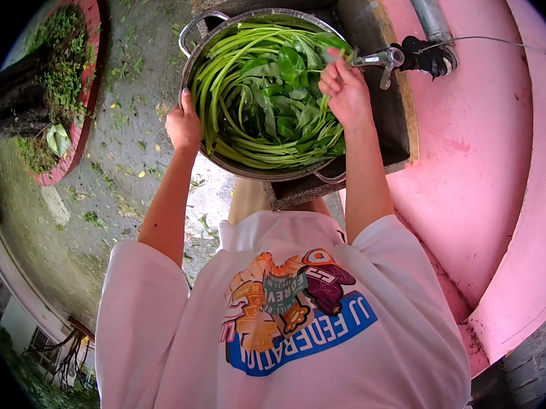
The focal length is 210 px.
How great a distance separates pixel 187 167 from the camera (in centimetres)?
32.3

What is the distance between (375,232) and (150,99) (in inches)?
57.41

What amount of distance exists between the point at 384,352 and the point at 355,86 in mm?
356

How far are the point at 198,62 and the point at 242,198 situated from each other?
443 millimetres

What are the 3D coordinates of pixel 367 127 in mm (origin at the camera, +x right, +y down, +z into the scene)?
(148, -123, 293)

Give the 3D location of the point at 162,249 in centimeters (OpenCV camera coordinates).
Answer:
(-14.9, 5.9, 25.1)

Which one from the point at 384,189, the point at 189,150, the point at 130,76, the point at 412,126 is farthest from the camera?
the point at 130,76

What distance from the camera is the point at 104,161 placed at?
1.305m

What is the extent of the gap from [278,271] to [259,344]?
132 mm

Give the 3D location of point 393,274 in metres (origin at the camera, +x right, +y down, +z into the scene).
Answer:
(0.153, 0.089, 0.225)

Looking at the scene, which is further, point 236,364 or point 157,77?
point 157,77

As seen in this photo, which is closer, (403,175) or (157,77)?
(403,175)

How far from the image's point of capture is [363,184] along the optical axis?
303mm

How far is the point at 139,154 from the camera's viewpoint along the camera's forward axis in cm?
128.4

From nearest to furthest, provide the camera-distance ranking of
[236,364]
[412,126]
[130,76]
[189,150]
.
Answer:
[236,364]
[189,150]
[412,126]
[130,76]

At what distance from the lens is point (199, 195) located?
55.56 inches

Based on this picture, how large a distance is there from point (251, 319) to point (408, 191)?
677 millimetres

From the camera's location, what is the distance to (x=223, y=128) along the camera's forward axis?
17.37 inches

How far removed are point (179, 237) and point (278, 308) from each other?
0.175 meters

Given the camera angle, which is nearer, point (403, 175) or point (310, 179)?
point (310, 179)

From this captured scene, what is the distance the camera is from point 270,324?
0.669ft

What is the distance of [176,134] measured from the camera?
328 millimetres

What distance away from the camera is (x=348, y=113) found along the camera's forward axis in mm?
304
